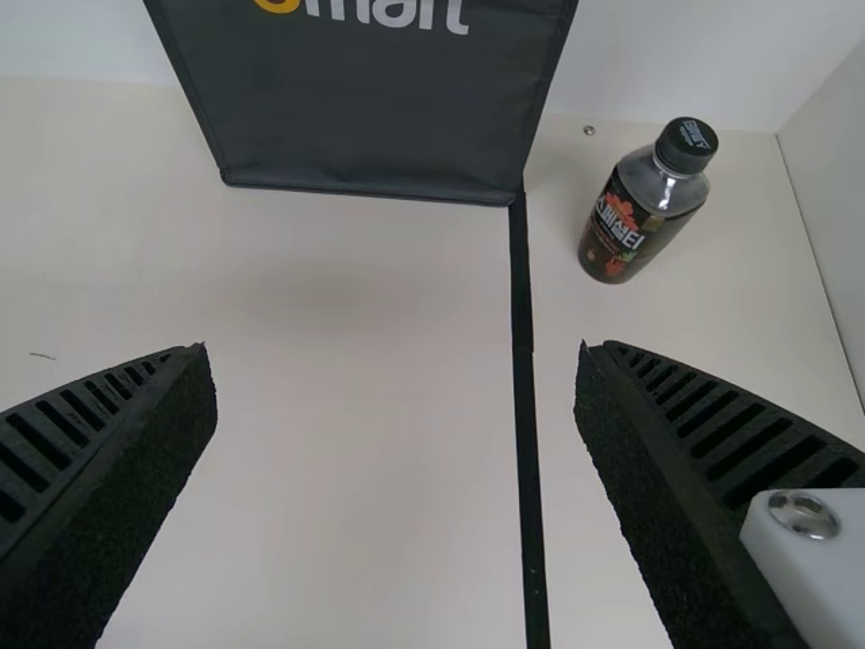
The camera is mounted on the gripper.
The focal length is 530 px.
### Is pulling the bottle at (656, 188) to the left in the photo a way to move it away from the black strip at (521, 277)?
No

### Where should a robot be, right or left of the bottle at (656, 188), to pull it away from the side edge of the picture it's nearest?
Left

